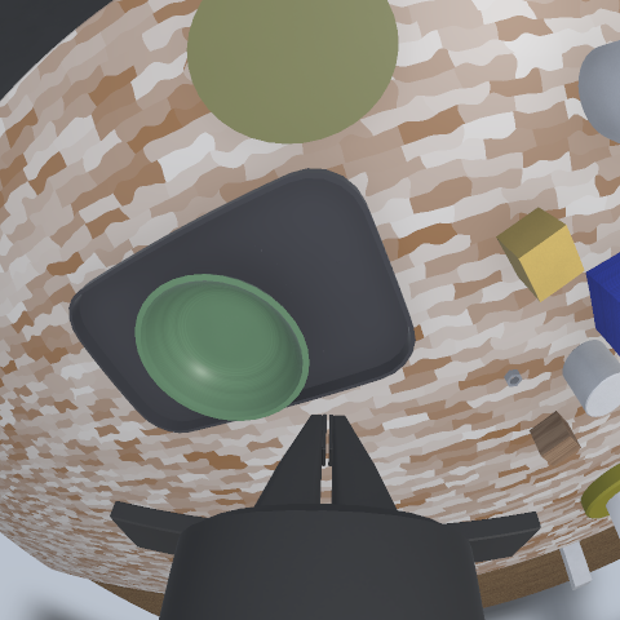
Prompt: Compute the lateral displacement of the tray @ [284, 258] from the center of the fingertips. Give it in centimeters.
Response: 2.1 to the left

Prompt: right of the claw: the coaster @ [291, 63]? Yes or no?
Response: No.

Prompt: In this image, how far are the gripper's fingertips from the cylinder @ [596, 377]? Give it in centimeters.
Response: 16.1

Prompt: The block @ [541, 252] is how far from the camera? Give it in centimeters.
Response: 14.0

Prompt: what's the forward distance to the nut from the fingertips along the approach axis
Give it in centimeters.
Response: 6.8

Prompt: Left or right of the gripper: the bowl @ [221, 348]?
Response: left

Prompt: What's the distance between the gripper's fingertips and point [300, 109]? Give it in centimeters.
Response: 12.1

Prompt: Left or right: where is the block @ [541, 252] relative to the jaws?
Response: right

